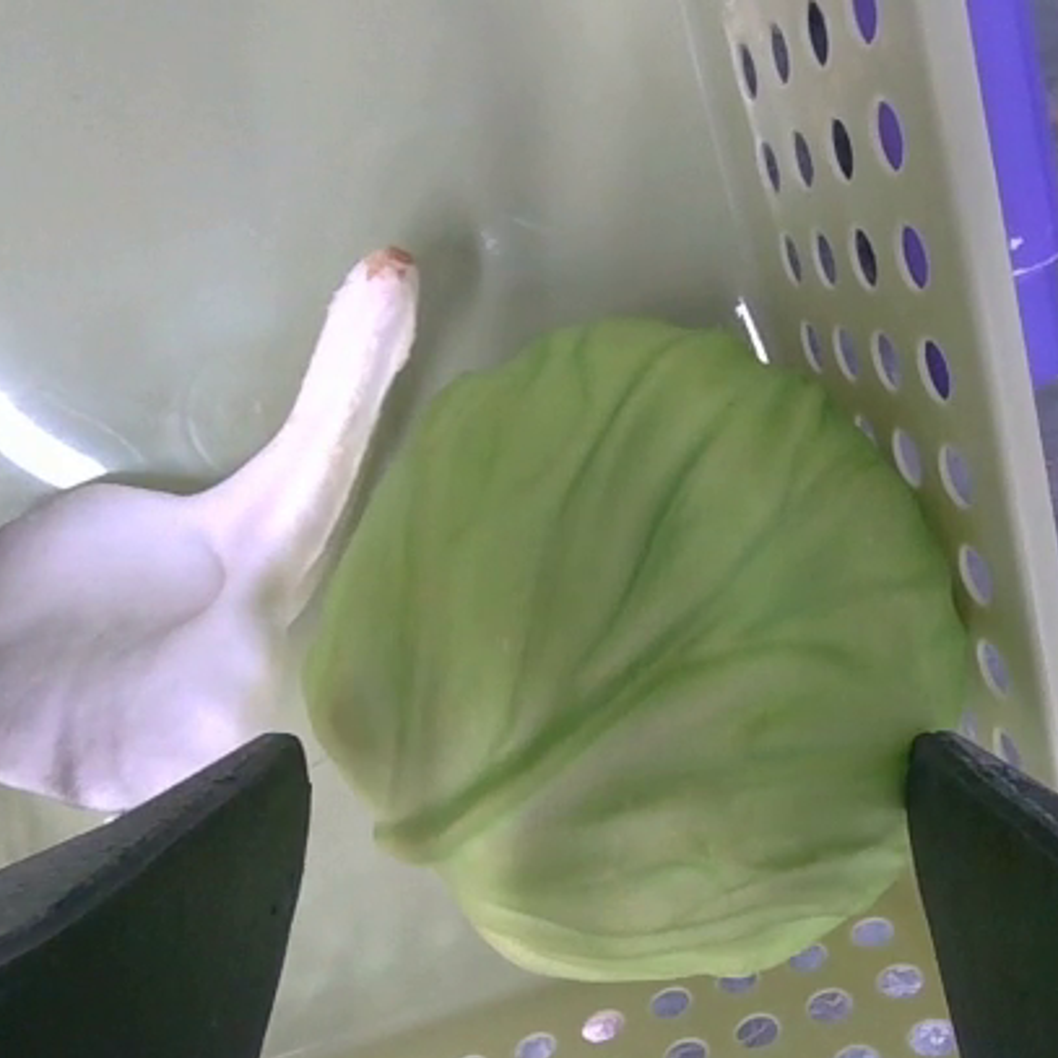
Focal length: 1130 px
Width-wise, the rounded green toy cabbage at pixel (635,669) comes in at 3.6 inches.
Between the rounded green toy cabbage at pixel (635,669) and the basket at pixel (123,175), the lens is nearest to the rounded green toy cabbage.
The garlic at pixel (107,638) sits 7.2 inches from the camera.
